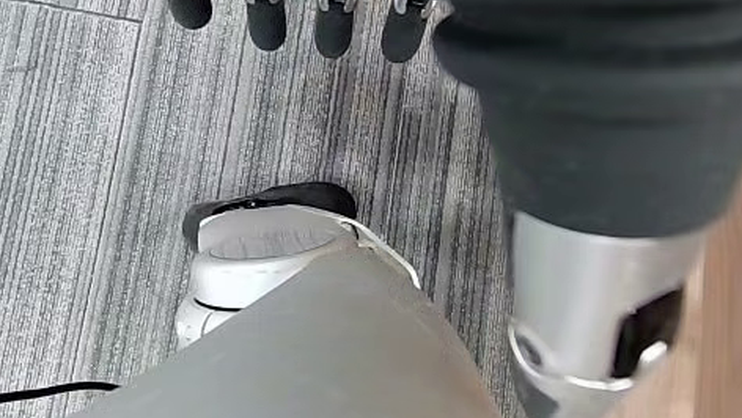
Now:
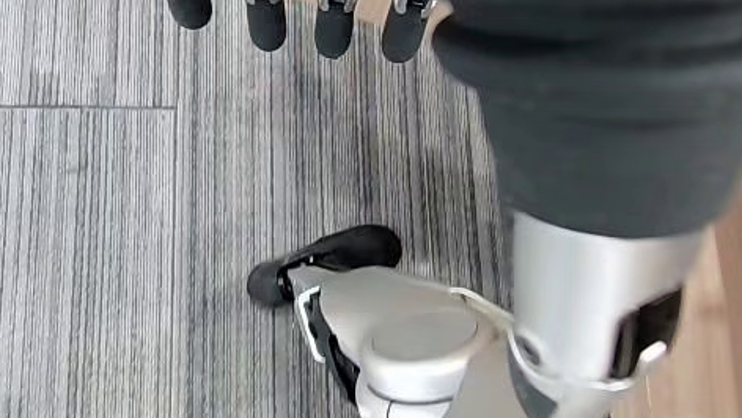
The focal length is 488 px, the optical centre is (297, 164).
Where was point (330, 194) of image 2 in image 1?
[292, 142]
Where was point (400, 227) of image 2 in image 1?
[360, 190]
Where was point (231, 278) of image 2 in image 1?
[169, 213]
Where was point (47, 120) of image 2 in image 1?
[3, 11]
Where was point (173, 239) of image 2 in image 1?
[114, 160]
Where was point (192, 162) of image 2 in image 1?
[149, 83]
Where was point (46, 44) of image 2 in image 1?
out of view
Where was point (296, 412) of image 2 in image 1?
hidden
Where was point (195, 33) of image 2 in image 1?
out of view
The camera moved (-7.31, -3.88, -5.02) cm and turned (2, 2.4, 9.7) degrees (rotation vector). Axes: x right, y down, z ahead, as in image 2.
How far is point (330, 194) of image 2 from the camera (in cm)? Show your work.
In image 1: (292, 142)
Lens distortion: small
Corrected for the turn = (292, 142) rotated by (-2, -2.4, -9.7) degrees = (269, 162)
Shift in x = 269 − 330 = -61 px
Pixels from centre = 269 − 297 = -28 px
Depth = (focal length × move right − pixels from centre × move ahead) ÷ shift = (488 × (-7.31) − (-28) × (-5.02)) ÷ (-61) = (-3567.28 − 140.56) ÷ (-61) = -3707.84 ÷ (-61) = 60.8 cm
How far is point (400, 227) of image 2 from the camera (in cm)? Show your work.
In image 1: (360, 190)
Lens distortion: small
Corrected for the turn = (360, 190) rotated by (-2, -2.4, -9.7) degrees = (344, 198)
Shift in x = 344 − 400 = -56 px
Pixels from centre = 344 − 297 = 47 px
Depth = (focal length × move right − pixels from centre × move ahead) ÷ shift = (488 × (-7.31) − 47 × (-5.02)) ÷ (-56) = (-3567.28 − (-235.94)) ÷ (-56) = -3331.34 ÷ (-56) = 59.5 cm
